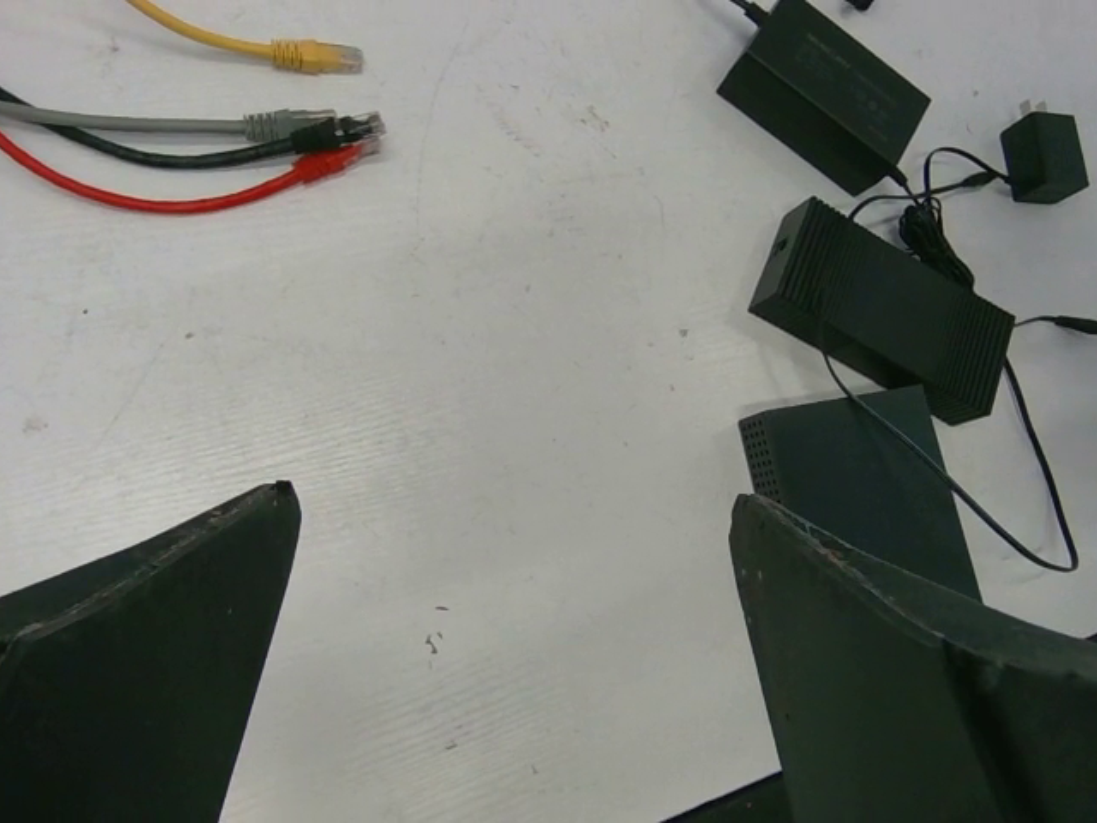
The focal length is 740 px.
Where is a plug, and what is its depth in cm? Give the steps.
Location: (1041, 138)
Opposite edges: (1034, 112), (1052, 203)
Size in pixels = √((1052 - 1034)² + (203 - 112)²) = 93 px
Physical size ≈ 5.7 cm
Distance = focal length × physical size / size in pixels = 740 × 5.7 / 93 = 45.4 cm
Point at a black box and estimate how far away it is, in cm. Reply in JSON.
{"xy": [809, 84], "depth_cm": 39.7}
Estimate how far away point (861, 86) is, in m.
0.406
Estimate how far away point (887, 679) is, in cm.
8.2
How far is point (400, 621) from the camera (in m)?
0.328
